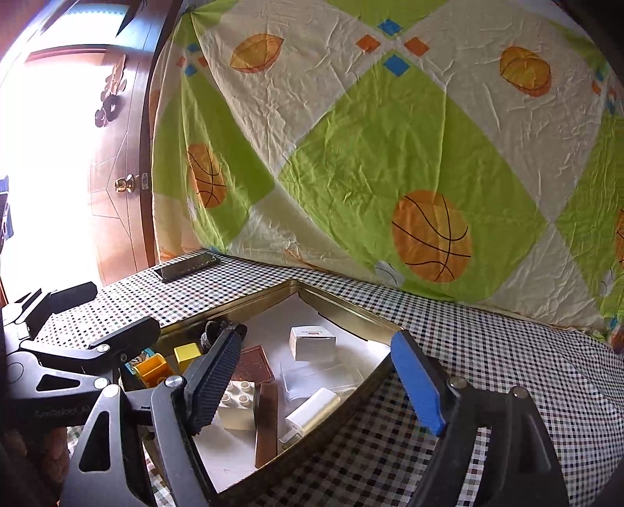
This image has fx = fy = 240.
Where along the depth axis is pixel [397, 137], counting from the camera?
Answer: 34.1cm.
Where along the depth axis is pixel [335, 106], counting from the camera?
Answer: 35.6cm.
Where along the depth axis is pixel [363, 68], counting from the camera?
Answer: 31.1cm.
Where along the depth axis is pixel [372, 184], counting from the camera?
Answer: 38.7cm.
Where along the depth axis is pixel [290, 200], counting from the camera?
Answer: 47.7cm.
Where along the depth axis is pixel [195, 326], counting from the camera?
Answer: 26.7cm.
